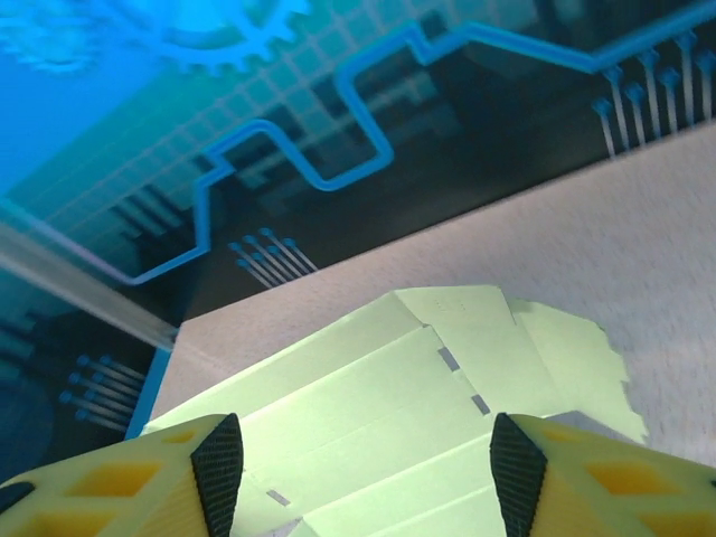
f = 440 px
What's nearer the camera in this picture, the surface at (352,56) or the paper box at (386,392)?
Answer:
the paper box at (386,392)
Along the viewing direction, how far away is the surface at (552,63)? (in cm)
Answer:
approx. 50.7 centimeters
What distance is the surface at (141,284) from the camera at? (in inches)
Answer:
approx. 34.4 inches
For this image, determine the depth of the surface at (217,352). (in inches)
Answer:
approx. 32.8 inches
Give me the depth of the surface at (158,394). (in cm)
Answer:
approx. 85.9 centimeters
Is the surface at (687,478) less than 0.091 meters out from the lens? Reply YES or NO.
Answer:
YES
